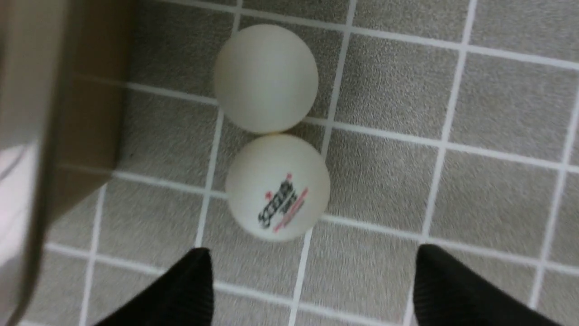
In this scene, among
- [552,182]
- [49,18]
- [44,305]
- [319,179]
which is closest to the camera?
[49,18]

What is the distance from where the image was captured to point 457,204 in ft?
0.57

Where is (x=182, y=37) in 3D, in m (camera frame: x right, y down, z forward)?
(-0.052, -0.060, 0.186)

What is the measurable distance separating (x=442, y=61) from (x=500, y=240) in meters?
0.08

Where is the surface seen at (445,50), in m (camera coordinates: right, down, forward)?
(0.062, -0.050, 0.174)

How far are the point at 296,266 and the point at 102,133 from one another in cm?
9.9

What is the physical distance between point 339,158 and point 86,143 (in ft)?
0.33

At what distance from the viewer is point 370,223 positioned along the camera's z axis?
180 mm

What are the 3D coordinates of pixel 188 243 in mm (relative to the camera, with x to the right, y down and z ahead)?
(-51, 34, 189)

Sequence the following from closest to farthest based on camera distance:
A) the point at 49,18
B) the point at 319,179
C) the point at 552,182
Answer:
1. the point at 49,18
2. the point at 319,179
3. the point at 552,182

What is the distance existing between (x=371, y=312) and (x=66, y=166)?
5.30 inches

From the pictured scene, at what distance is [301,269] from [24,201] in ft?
0.39

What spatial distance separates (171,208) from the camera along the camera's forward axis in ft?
0.62

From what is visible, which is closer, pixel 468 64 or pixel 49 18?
pixel 49 18

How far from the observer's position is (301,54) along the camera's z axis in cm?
15.3

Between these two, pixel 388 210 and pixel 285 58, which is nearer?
pixel 285 58

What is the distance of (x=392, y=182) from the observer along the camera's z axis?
0.18 metres

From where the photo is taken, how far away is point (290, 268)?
0.18 metres

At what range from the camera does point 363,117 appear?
0.18 metres

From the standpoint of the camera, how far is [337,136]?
18.0 cm

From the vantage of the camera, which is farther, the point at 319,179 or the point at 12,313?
the point at 319,179

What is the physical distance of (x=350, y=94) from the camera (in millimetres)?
179
